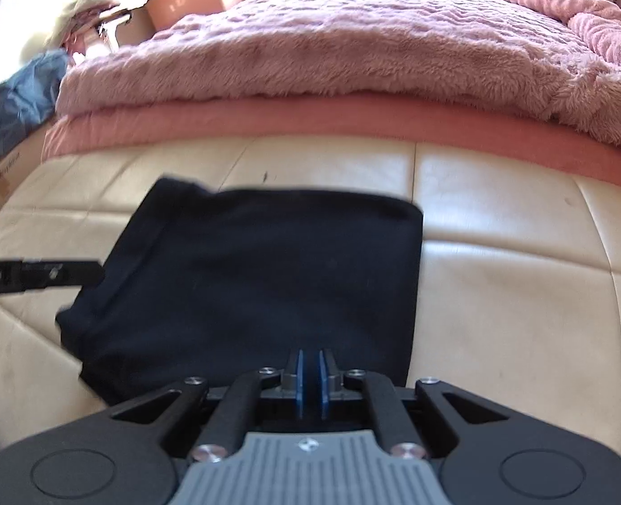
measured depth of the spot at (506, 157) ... 31 cm.
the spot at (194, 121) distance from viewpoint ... 43 cm.
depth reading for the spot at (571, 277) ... 20 cm.
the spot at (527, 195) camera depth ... 26 cm.
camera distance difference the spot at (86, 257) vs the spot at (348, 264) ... 8 cm.
